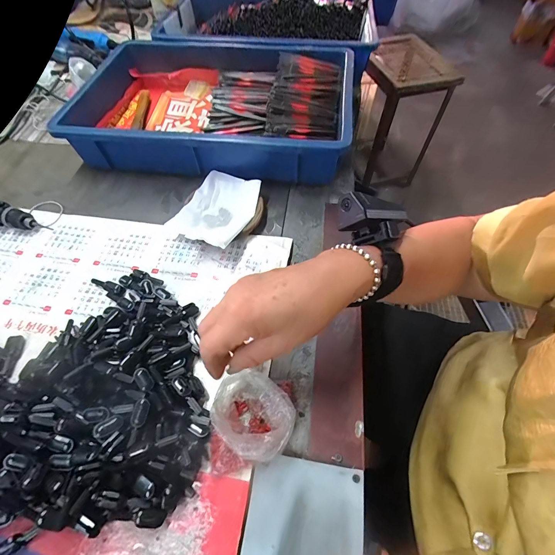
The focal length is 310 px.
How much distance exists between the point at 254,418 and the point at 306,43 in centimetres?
62.5

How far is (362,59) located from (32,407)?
75.2cm

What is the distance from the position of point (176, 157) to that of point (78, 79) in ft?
1.11

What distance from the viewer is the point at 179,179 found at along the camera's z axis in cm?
48.8

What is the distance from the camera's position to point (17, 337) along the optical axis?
34.7 centimetres

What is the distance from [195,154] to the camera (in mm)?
437

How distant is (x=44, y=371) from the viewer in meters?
0.30

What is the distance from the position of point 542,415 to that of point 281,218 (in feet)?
1.11

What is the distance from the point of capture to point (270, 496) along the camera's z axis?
0.848ft

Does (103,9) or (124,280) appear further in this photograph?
(103,9)

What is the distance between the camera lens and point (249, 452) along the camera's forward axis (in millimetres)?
249

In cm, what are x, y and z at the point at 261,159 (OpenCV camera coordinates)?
(-2.2, -16.5, 42.8)

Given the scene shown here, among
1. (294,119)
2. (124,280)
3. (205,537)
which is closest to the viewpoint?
(205,537)

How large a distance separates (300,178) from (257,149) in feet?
0.26

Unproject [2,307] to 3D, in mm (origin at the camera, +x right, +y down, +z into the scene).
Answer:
(-332, 37, 370)

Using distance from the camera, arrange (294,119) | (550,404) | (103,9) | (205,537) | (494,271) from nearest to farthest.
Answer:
(550,404) < (205,537) < (494,271) < (294,119) < (103,9)

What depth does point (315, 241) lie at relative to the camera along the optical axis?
0.41m

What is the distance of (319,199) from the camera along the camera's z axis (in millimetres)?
450

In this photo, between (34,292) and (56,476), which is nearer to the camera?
(56,476)

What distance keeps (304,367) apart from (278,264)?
12.8 centimetres

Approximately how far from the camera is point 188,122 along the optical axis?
56.1 centimetres

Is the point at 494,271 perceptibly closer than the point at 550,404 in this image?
No

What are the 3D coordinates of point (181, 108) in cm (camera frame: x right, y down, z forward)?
(-18.5, -32.5, 59.0)
